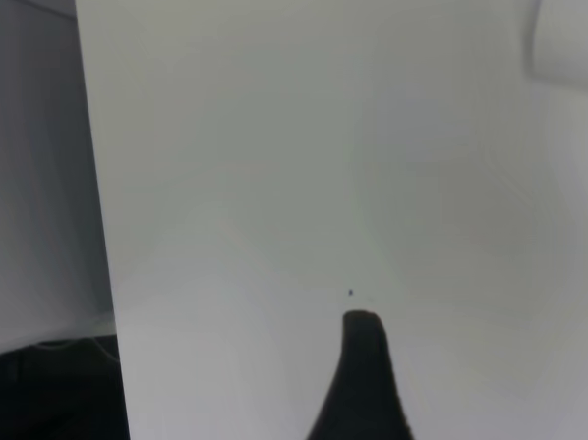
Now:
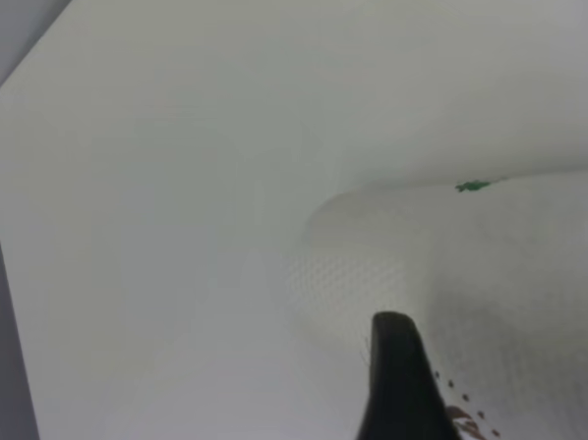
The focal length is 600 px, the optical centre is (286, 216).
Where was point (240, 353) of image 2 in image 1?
[366, 123]
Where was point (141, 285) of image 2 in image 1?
[263, 70]
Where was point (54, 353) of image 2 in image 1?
[134, 129]
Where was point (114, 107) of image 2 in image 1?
out of view
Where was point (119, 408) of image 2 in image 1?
[215, 172]
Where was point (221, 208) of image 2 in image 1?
[371, 10]
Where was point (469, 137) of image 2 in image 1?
out of view
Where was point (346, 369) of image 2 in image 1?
[468, 131]
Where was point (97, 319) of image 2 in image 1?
[201, 98]
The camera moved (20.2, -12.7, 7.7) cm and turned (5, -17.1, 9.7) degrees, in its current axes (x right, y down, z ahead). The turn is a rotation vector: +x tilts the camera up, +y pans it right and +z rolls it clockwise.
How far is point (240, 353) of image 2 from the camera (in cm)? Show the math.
In image 1: (366, 123)
Lens distortion: small
Without the rotation = (366, 123) rotated by (-5, 17.1, -9.7) degrees = (545, 142)
Shift in x = 545 - 240 = 305 px
Pixels from centre = 545 - 286 = 259 px
Depth = (focal length · move right - pixels from centre · move ahead) / shift = (600 · 20.2 - 259 · 7.7) / 305 = (12120 - 1994.3) / 305 = 10125.7 / 305 = 33.2 cm
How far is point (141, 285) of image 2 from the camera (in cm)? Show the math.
In image 1: (263, 70)
Lens distortion: small
Without the rotation = (263, 70) rotated by (-5, 17.1, -9.7) degrees = (423, 112)
Shift in x = 423 - 141 = 282 px
Pixels from centre = 423 - 286 = 137 px
Depth = (focal length · move right - pixels from centre · move ahead) / shift = (600 · 20.2 - 137 · 7.7) / 282 = (12120 - 1054.9) / 282 = 11065.1 / 282 = 39.2 cm
